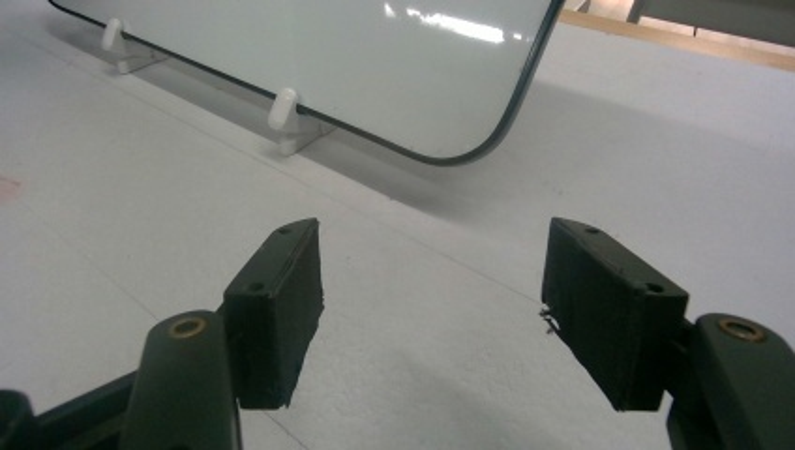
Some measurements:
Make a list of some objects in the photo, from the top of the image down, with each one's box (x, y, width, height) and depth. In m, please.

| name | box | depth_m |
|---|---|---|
| glass panel | [52, 0, 510, 163] | 0.185 |
| white plastic holder | [101, 19, 66, 56] | 0.294 |
| white plastic holder | [268, 88, 66, 68] | 0.222 |

